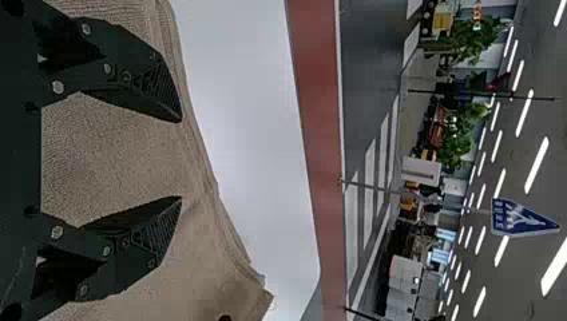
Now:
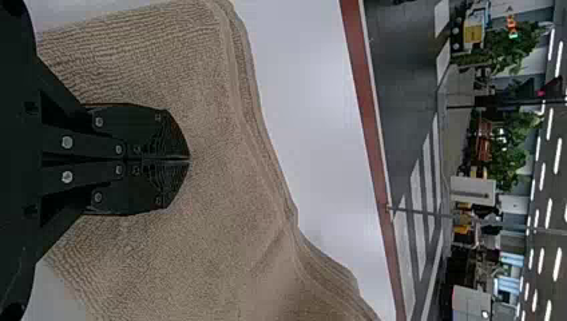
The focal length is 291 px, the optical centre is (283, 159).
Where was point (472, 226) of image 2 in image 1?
[416, 204]
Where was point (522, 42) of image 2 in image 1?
[483, 35]
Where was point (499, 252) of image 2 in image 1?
[436, 228]
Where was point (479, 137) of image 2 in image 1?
[434, 122]
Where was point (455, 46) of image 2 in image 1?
[424, 30]
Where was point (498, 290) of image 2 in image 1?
[430, 261]
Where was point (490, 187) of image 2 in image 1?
[435, 169]
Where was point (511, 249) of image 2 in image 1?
[446, 226]
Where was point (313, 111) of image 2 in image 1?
[233, 64]
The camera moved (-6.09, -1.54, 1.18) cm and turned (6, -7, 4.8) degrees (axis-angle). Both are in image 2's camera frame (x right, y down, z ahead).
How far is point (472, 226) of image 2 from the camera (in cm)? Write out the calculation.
Same point in image 1: (416, 204)
Lens distortion: small
Without the rotation = (416, 204) rotated by (-6, 7, -4.8) degrees = (470, 226)
Shift in x = 470 - 472 = -2 px, too small to triangulate
Estimated depth ≈ 761.8 cm
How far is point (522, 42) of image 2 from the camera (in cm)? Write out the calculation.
Same point in image 1: (483, 35)
Lens distortion: small
Without the rotation = (483, 35) rotated by (-6, 7, -4.8) degrees = (519, 41)
Shift in x = 519 - 522 = -3 px, too small to triangulate
Estimated depth ≈ 705.7 cm
